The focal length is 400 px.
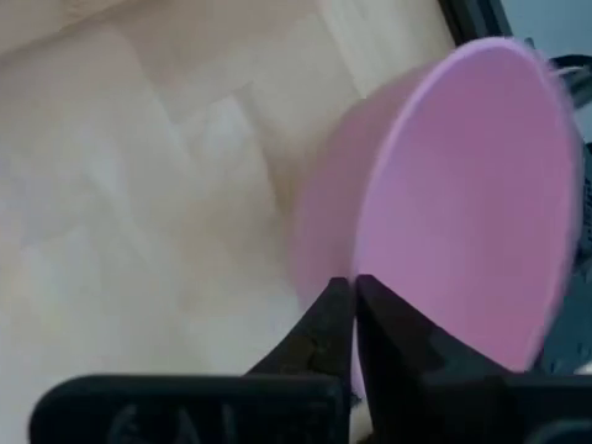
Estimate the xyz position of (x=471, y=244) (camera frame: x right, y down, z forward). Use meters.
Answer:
(0.081, 0.011, 0.181)

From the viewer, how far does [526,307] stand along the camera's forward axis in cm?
16.7

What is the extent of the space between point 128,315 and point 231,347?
55 mm

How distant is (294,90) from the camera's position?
20.6cm

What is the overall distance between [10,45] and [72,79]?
0.027 m

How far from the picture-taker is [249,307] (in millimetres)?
212

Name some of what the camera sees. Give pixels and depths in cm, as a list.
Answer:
- pink bowl (455,199): 17.9 cm

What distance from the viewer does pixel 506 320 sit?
6.63 inches

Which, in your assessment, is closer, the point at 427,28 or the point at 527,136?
the point at 527,136

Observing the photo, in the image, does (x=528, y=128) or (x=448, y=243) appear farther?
(x=448, y=243)

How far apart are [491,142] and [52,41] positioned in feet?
0.654

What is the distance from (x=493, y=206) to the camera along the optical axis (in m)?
0.175

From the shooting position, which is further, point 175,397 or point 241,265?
point 241,265

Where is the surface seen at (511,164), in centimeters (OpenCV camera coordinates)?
(9.1, -2.4, 16.6)

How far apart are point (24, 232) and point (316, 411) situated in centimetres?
20.4

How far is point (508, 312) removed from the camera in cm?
16.9

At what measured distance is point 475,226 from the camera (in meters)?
0.180

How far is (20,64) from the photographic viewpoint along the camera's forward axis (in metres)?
0.182
